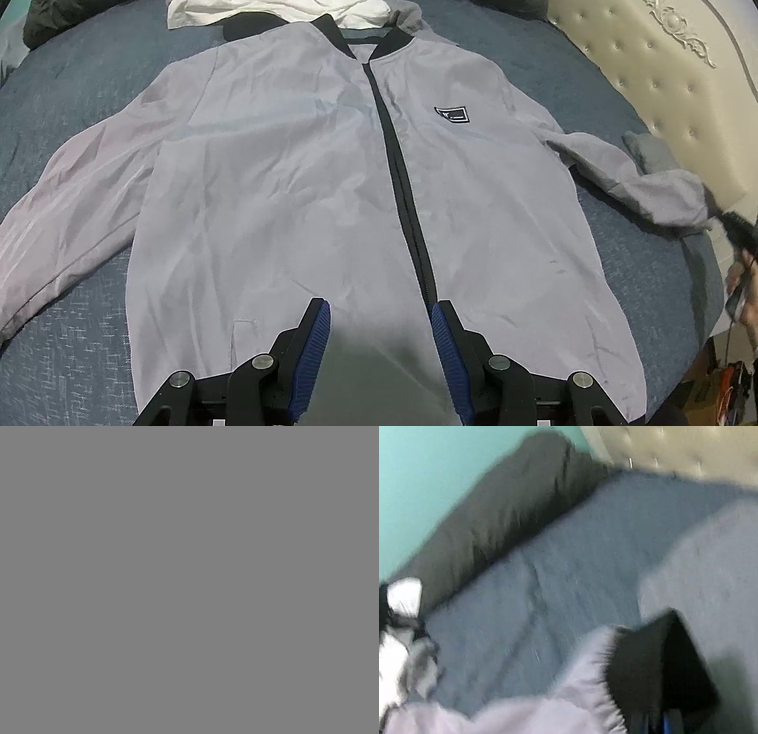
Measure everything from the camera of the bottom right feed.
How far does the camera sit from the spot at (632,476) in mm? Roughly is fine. It's about 863 millimeters away.
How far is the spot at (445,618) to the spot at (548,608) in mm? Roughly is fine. That's roughly 483 millimeters.
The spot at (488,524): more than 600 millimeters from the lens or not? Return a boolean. true
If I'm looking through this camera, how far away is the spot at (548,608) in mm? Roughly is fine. Roughly 565 millimeters.
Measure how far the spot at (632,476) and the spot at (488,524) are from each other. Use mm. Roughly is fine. I'd say 444 millimeters.
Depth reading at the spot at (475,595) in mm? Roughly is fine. 885 millimeters, roughly.
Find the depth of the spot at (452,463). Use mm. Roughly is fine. Roughly 1136 millimeters from the viewpoint.
